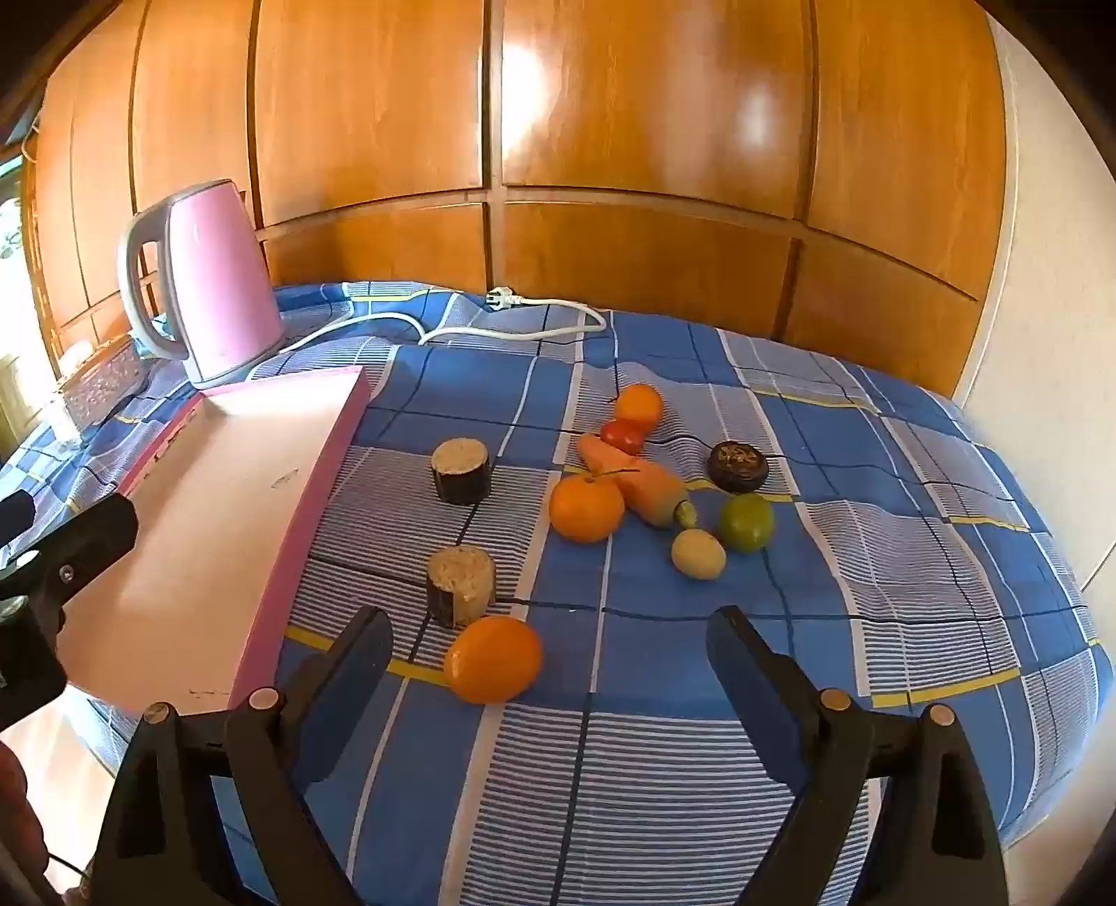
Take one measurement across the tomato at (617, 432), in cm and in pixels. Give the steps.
Physical size ≈ 3.1 cm
Endpoints: (602, 425), (643, 445)
Size in the image = sqrt((643 - 602)^2 + (445 - 425)^2) = 46 px
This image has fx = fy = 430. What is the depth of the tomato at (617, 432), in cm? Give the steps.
Depth = focal length * physical size / size in the image = 430 * 3.1 / 46 = 29.0 cm
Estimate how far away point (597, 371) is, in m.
0.379
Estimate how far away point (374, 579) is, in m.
0.202
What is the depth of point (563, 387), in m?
0.355
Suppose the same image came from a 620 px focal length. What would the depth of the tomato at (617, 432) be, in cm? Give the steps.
Depth = focal length * physical size / size in the image = 620 * 3.1 / 46 = 41.8 cm
